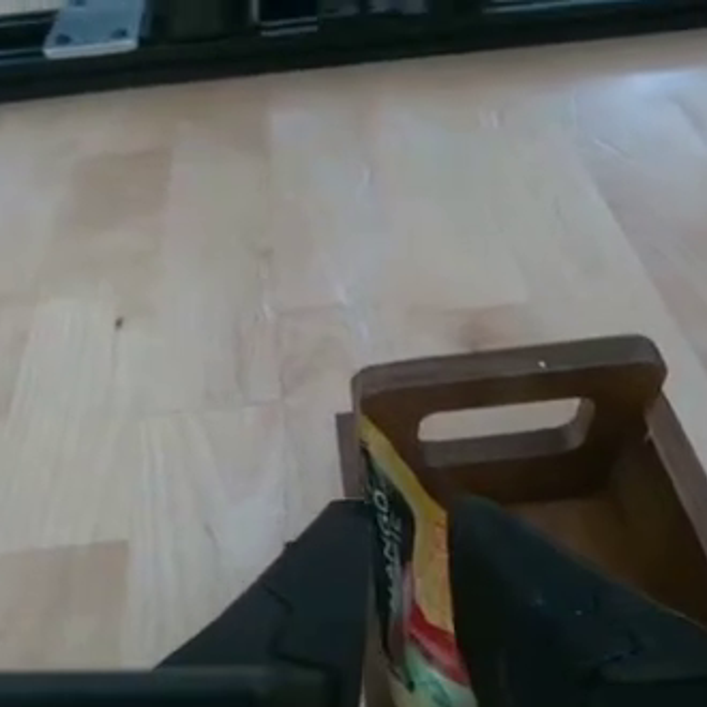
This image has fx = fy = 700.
Question: Would a move to the left bring the gripper in line with the wooden tray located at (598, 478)? (yes/no)
Answer: no

Question: How far must the jaws travel forward to reach the level of the wooden tray? A rough figure will do.
Answer: around 7 centimetres

